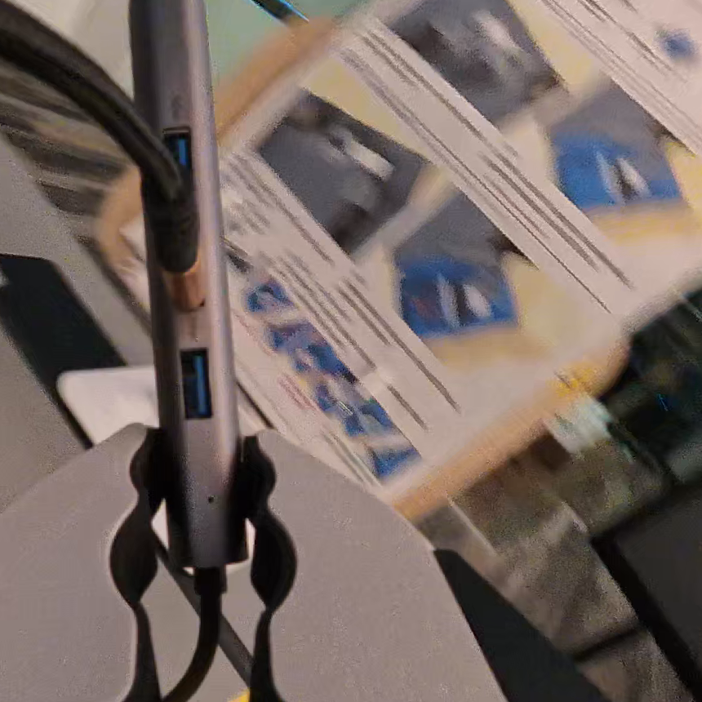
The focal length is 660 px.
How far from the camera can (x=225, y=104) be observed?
20.51 inches

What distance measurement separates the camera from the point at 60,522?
0.09 meters

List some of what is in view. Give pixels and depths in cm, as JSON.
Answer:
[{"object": "slim grey USB hub", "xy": [191, 157], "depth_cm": 12.1}]

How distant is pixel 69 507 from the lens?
94 millimetres

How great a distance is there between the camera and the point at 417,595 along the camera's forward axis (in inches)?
3.39

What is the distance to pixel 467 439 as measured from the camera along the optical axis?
436mm

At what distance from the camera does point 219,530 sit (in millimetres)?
114

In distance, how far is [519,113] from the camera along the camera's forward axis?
492 mm

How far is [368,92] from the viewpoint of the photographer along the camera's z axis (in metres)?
0.50
